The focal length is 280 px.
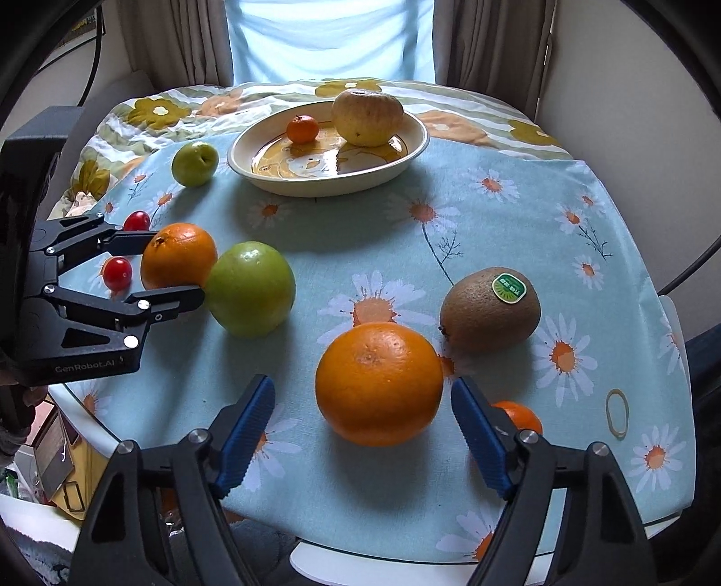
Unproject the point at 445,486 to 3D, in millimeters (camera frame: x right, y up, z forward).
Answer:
(44, -92, 117)

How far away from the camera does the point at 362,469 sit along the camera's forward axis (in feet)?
0.406

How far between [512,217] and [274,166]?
0.777 feet

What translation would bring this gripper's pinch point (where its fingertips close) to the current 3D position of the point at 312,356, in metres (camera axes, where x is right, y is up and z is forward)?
(-0.029, 0.009, 0.028)

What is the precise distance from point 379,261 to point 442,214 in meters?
0.075

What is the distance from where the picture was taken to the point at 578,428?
124 mm

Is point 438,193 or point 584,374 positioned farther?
point 438,193

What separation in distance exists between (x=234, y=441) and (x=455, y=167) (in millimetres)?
295

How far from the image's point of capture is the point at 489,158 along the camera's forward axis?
0.878ft

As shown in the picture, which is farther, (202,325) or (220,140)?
(220,140)

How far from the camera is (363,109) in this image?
0.208 metres

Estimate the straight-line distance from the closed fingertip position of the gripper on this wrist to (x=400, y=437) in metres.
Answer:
0.034

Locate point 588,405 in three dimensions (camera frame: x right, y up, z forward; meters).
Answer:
(0.154, -0.066, 0.131)

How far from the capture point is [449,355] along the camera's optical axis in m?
0.155

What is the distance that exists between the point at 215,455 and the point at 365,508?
0.292 feet

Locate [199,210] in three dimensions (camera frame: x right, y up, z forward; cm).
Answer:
(-16.0, 9.6, 22.9)

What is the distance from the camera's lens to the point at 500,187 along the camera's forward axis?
23.8cm

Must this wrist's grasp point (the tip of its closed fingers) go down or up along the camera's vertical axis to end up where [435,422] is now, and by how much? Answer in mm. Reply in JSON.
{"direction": "down", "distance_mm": 25}

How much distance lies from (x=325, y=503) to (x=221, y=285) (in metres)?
0.123

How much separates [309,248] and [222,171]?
0.589 ft

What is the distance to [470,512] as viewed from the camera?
107mm

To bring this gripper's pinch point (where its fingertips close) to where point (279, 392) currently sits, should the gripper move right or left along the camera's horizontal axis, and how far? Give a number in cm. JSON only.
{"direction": "left", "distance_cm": 4.7}

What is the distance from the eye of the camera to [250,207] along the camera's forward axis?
0.739 feet

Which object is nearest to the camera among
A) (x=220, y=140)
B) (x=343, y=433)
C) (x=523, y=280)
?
(x=343, y=433)

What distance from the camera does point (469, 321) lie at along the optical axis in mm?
135

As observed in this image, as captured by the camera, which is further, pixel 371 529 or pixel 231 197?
pixel 231 197

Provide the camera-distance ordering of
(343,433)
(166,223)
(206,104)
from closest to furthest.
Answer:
(343,433), (166,223), (206,104)
